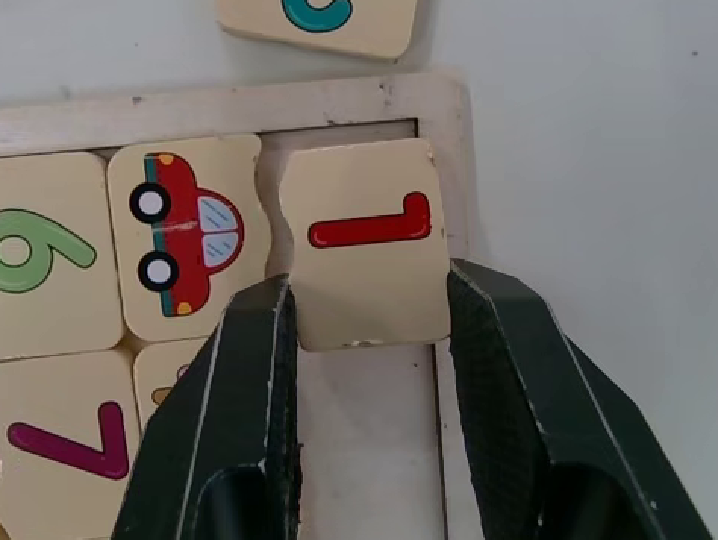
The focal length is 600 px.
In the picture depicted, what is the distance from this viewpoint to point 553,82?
0.110 metres

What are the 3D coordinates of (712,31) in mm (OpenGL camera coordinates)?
(65, 44, -113)

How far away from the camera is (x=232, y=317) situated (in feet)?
0.268

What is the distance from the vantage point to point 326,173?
98mm

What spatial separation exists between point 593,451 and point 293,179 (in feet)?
0.196

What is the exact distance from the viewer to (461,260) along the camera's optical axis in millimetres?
104

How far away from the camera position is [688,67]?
114mm

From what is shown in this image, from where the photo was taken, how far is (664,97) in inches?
4.48

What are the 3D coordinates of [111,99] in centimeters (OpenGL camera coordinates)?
(-4.3, 3.0, -9.9)

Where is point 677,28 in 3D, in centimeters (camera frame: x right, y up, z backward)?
(5.9, 4.5, -11.2)

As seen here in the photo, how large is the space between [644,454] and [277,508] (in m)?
0.039

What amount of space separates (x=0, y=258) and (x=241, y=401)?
0.060 m

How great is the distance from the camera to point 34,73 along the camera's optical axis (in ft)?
0.321

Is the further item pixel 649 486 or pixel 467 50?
pixel 467 50

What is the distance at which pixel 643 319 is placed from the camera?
120mm

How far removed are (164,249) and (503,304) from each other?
57 mm

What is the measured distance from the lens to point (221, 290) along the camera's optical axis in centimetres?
10.4

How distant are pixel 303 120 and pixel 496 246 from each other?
0.043 meters

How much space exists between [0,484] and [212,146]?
0.073 metres

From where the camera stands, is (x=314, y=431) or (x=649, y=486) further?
(x=314, y=431)
